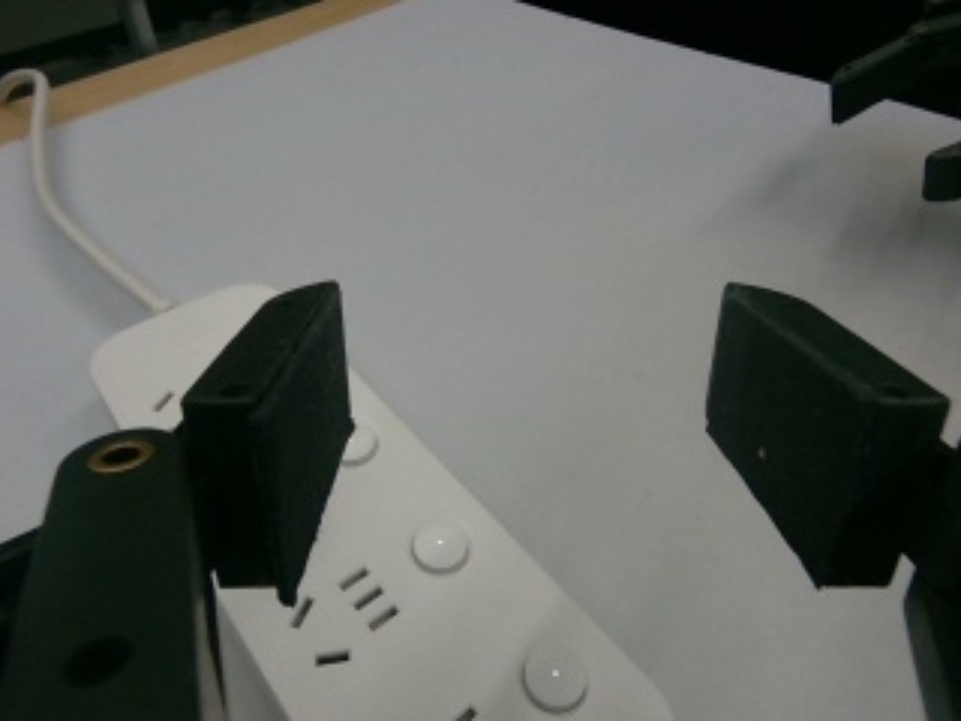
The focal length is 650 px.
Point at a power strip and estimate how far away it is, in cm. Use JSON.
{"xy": [433, 632], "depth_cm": 15.5}
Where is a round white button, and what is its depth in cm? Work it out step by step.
Position in the image: (557, 677)
Endpoints: (524, 677), (587, 677)
Size in the image = 587 − 524 = 63 px
Real size ≈ 1.4 cm
Depth = focal length × real size ÷ size in the image = 650 × 1.4 ÷ 63 = 14.4 cm
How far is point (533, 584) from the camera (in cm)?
16.5
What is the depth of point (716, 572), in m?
0.201
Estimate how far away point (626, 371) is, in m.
0.261
